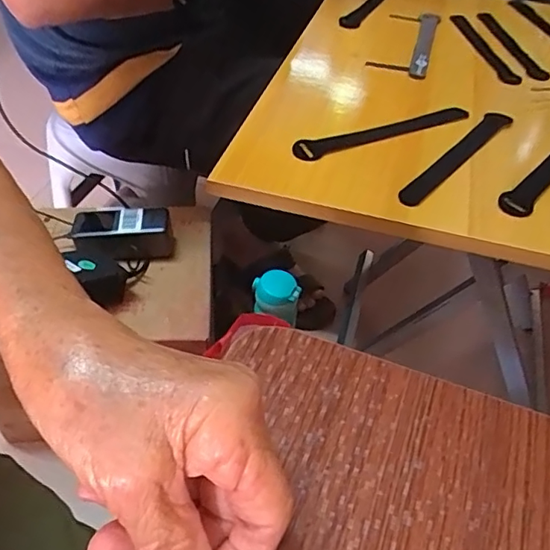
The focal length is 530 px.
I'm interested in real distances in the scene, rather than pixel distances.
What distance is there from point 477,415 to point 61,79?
0.728m

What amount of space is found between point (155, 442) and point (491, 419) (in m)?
0.175

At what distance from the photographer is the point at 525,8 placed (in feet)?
2.677

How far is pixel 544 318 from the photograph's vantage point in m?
1.046

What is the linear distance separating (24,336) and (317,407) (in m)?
0.141

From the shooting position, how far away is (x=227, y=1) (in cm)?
75.1

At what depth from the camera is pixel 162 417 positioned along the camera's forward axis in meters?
0.166

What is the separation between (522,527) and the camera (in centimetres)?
22.3

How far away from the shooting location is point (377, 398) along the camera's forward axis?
267mm

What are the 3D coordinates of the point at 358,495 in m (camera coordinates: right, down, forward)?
(0.037, 0.098, 0.231)

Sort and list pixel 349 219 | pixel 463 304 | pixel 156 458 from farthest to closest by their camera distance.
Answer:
pixel 463 304, pixel 349 219, pixel 156 458

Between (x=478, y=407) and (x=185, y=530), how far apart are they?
0.531ft

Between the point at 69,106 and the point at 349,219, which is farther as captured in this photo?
the point at 69,106

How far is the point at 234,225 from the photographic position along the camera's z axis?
3.557 ft

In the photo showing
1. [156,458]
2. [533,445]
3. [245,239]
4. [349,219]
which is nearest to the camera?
[156,458]

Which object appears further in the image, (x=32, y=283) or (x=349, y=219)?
(x=349, y=219)

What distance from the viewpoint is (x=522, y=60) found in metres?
0.682

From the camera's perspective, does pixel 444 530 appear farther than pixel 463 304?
No

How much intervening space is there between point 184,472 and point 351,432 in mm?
106

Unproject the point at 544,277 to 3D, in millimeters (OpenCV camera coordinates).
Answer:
(579, 6, 1129)

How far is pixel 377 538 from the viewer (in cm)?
21.8

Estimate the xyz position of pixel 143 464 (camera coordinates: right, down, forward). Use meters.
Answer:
(-0.041, 0.059, 0.161)

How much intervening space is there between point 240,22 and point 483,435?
2.234ft
